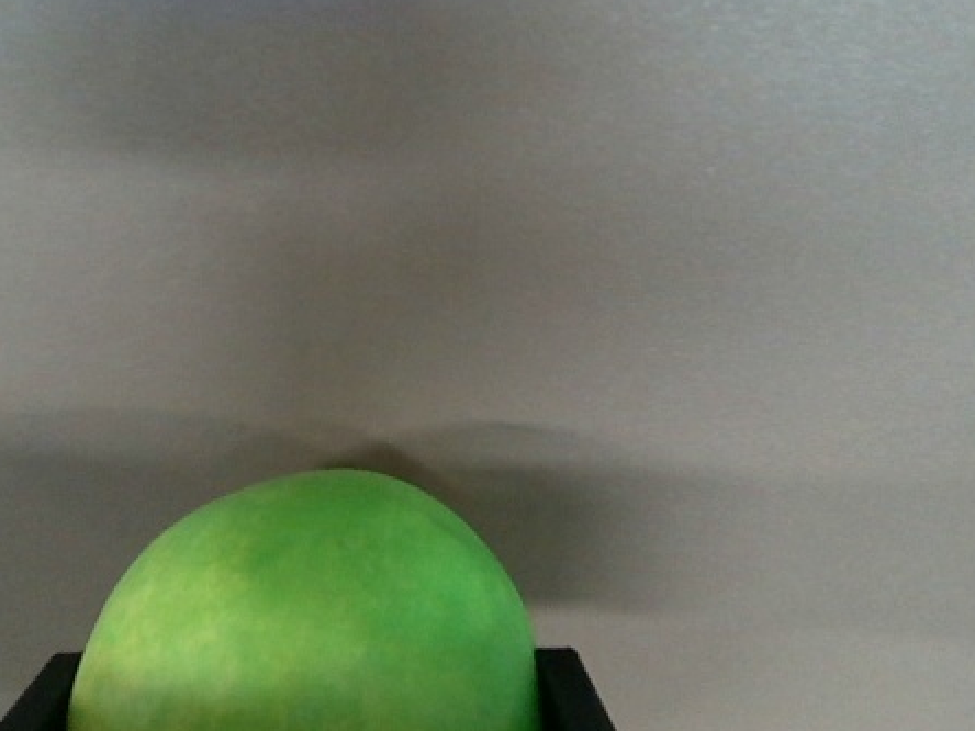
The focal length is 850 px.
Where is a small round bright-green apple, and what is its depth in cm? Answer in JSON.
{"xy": [306, 701], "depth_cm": 11.5}
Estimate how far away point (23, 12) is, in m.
0.147
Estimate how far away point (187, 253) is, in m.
0.162
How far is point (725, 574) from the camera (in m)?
0.175
